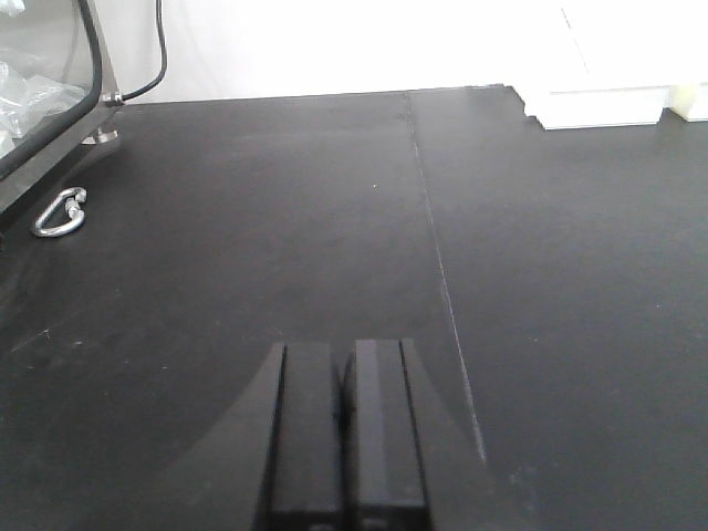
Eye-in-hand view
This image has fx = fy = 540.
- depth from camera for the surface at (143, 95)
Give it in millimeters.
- 844 millimeters
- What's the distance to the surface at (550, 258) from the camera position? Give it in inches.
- 17 inches
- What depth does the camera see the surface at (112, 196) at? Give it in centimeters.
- 57 centimeters
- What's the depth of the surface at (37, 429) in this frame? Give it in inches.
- 12 inches
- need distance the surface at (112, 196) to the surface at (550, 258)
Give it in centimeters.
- 43 centimeters
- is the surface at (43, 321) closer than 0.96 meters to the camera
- yes
